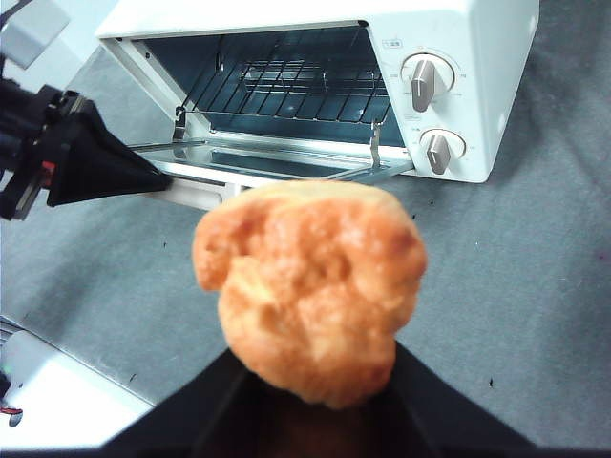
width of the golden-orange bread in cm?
4.7

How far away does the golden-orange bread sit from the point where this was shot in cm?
8.1

